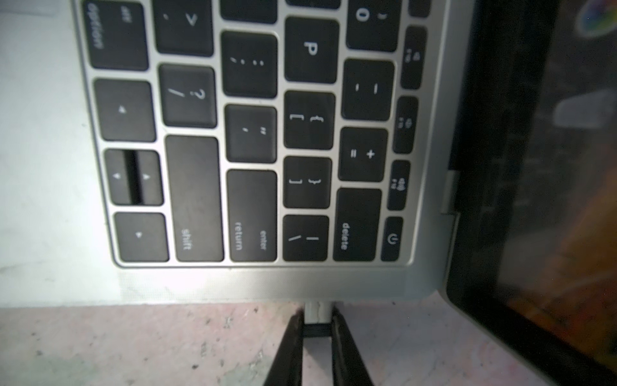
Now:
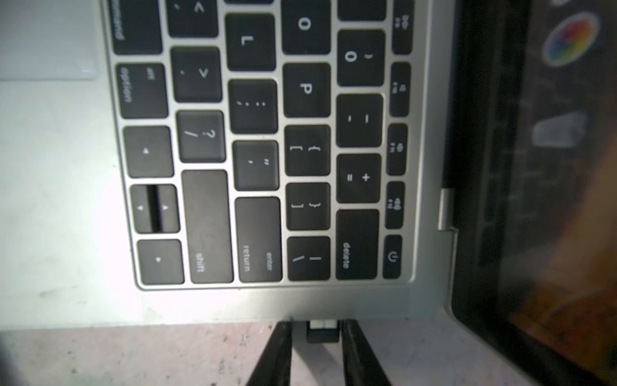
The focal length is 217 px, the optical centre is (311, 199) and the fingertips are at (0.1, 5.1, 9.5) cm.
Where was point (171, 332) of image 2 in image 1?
[149, 313]
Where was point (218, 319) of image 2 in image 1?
[206, 300]
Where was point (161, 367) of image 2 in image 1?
[138, 350]
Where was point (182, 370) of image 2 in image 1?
[161, 352]
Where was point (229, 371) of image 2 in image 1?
[212, 353]
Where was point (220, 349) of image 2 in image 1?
[203, 331]
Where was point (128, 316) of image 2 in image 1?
[105, 295]
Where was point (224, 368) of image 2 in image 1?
[207, 351]
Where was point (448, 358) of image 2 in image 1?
[431, 342]
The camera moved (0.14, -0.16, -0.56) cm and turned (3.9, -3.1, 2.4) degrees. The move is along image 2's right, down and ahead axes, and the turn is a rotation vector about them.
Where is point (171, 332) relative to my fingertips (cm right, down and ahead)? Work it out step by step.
In image 1: (149, 313)
Lens distortion: small
Corrected for the turn = (149, 313) rotated by (-3.9, 3.1, -2.4) degrees = (166, 334)
Shift in x = 166 − 171 = -5 px, too small to triangulate
Depth ≈ 9.6 cm
Right of the camera ≈ -6.2 cm
Down from the camera ≈ 5.5 cm
Offset = (right, down, depth) − fingertips = (-6.2, 5.5, 9.6) − (0.1, 5.1, 9.5) = (-6.3, 0.4, 0.1) cm
Is that point where the fingertips would close? no
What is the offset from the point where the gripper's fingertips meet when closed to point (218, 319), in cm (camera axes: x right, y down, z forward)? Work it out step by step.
In image 1: (206, 300)
Lens distortion: small
Corrected for the turn = (206, 300) rotated by (-3.9, 3.1, -2.4) degrees = (221, 320)
Shift in x = 221 − 218 = 3 px, too small to triangulate
Depth ≈ 9.1 cm
Right of the camera ≈ -3.9 cm
Down from the camera ≈ 4.7 cm
Offset = (right, down, depth) − fingertips = (-3.9, 4.7, 9.1) − (0.1, 5.1, 9.5) = (-4.0, -0.4, -0.4) cm
Is that point where the fingertips would close? maybe
